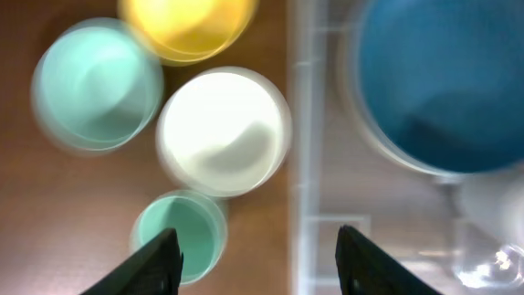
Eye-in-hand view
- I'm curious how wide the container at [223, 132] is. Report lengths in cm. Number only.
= 14.1
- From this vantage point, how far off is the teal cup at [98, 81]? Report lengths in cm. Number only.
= 32.9
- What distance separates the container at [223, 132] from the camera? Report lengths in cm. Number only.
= 32.7
